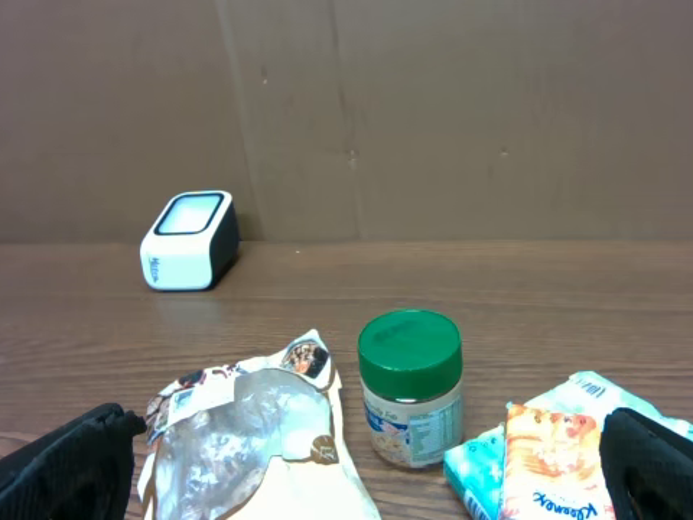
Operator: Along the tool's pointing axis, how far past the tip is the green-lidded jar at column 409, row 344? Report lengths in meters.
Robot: 0.172 meters
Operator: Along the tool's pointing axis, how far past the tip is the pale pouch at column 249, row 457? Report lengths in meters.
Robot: 0.140 meters
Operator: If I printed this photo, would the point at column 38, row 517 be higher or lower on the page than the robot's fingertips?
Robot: Lower
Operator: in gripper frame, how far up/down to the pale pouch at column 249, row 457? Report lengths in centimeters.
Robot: Down 16.2 centimeters
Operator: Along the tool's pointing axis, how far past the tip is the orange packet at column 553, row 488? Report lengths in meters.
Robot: 0.091 meters
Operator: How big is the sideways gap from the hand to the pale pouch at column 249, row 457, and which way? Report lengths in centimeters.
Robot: Left 8.2 centimeters
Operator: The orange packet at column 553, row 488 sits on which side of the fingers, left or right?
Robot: Right
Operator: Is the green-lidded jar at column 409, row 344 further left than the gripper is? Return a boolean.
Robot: False
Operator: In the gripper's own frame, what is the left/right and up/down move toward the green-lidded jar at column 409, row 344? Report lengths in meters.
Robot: Right 0.018 meters and down 0.099 meters
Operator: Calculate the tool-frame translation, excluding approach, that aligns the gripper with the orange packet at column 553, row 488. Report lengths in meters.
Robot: Right 0.086 meters and down 0.128 meters
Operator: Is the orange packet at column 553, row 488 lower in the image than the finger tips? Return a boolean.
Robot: True
